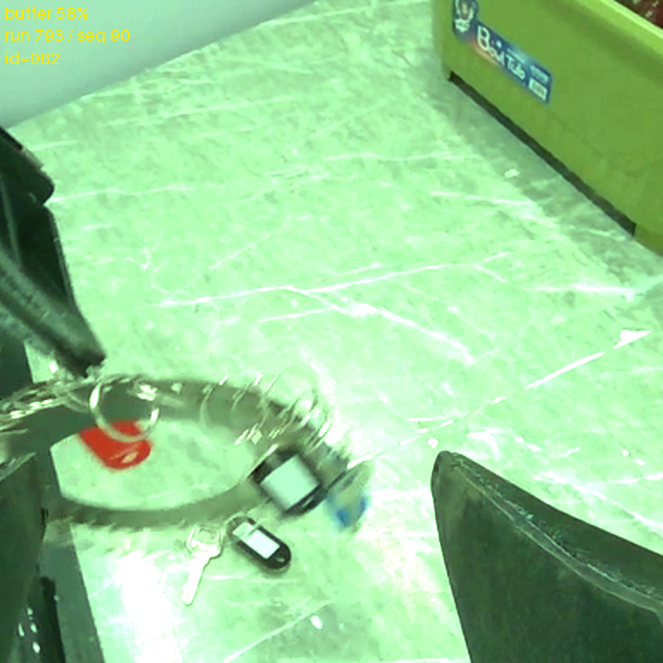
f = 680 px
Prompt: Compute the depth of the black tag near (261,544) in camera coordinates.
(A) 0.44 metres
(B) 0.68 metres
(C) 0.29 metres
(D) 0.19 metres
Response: (A)

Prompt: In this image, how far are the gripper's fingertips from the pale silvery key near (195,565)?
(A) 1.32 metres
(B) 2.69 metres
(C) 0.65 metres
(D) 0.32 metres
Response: (D)

